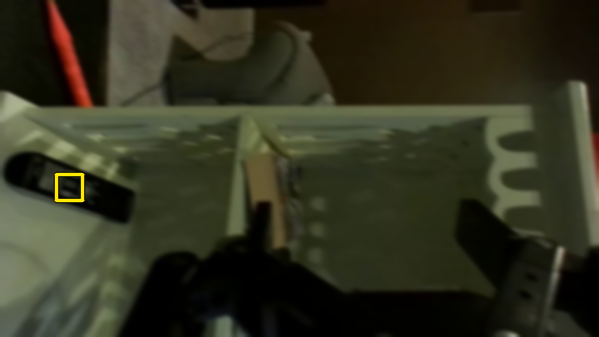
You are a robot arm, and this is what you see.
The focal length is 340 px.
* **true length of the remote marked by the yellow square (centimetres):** 22
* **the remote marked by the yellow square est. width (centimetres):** 5
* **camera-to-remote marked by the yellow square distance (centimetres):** 49
